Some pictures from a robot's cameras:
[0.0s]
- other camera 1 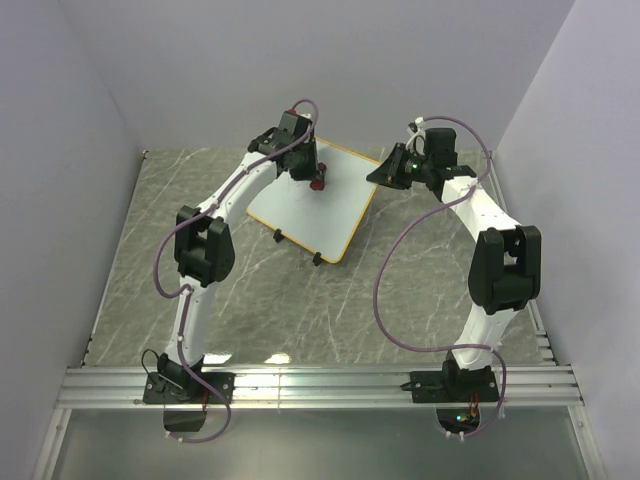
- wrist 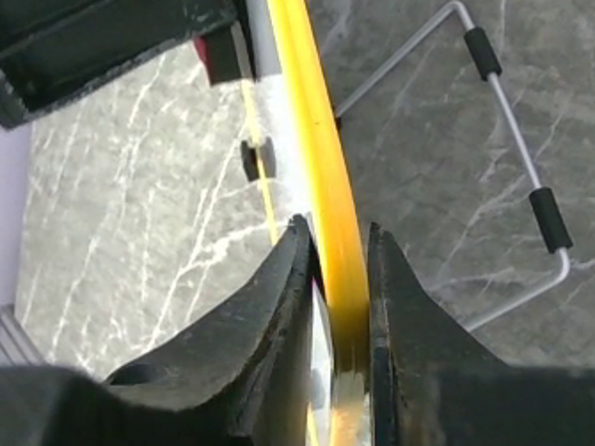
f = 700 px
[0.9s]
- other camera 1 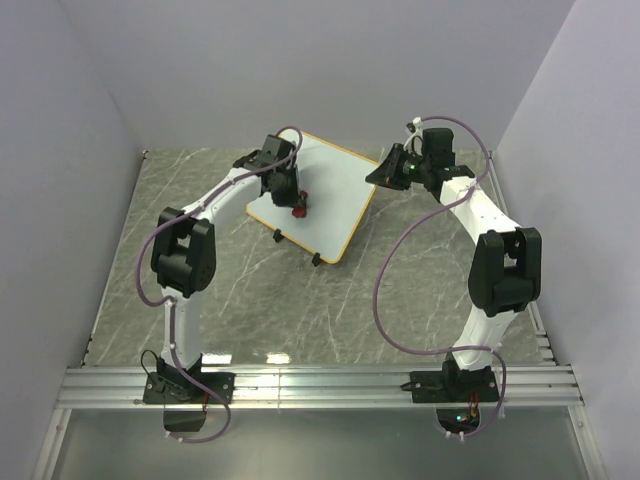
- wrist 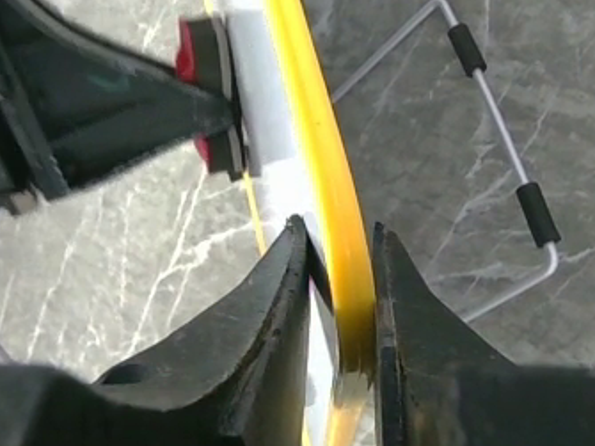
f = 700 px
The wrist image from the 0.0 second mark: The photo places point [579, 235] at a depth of 12 inches.
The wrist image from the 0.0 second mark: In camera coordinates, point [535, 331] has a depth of 13 inches.
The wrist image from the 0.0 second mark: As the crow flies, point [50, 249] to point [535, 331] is 23 inches.
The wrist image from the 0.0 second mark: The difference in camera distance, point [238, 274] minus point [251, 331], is 16 inches.
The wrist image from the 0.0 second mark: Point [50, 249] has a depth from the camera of 31 inches.
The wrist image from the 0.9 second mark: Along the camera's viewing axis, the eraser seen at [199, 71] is 12 inches out.
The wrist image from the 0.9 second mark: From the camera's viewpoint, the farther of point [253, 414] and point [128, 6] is point [128, 6].
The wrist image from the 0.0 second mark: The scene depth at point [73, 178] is 28 inches.
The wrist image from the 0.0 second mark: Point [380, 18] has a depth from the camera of 15 inches.
